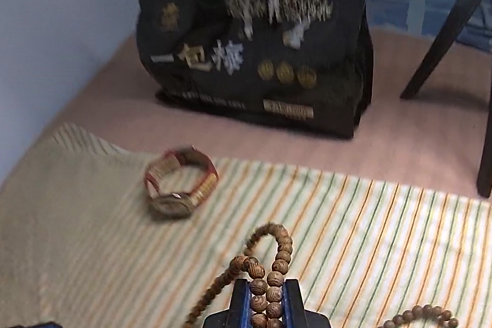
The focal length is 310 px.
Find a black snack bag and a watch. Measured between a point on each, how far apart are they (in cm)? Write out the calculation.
Black snack bag: at (198, 52), depth ≈ 26.1 cm
Watch: at (173, 205), depth ≈ 22.2 cm
Difference across the image ≈ 14.7 cm
Depth difference = 26.1 - 22.2 = 3.9 cm
Straight-line distance = √(difference across the image² + depth difference²) = √(14.7² + 3.9²) = 15.2 cm
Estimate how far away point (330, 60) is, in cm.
19.9
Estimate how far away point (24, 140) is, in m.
0.352
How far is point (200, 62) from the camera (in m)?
0.268
